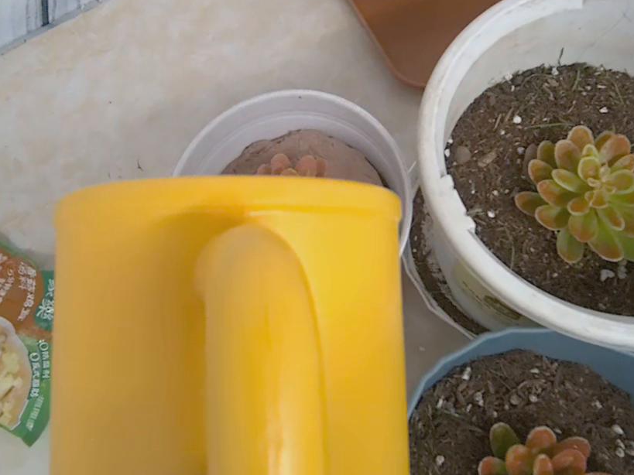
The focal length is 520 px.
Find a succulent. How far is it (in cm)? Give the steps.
Location: (598, 199)
Edges: (577, 262), (613, 132)
Apparent size = sqrt((613 - 577)^2 + (262 - 132)^2) = 135 px
Physical size: about 6.0 cm
Depth = focal length * physical size / apparent size = 520 * 6.0 / 135 = 23.1 cm
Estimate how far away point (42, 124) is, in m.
0.476
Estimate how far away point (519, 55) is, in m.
0.273
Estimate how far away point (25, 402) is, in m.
0.373
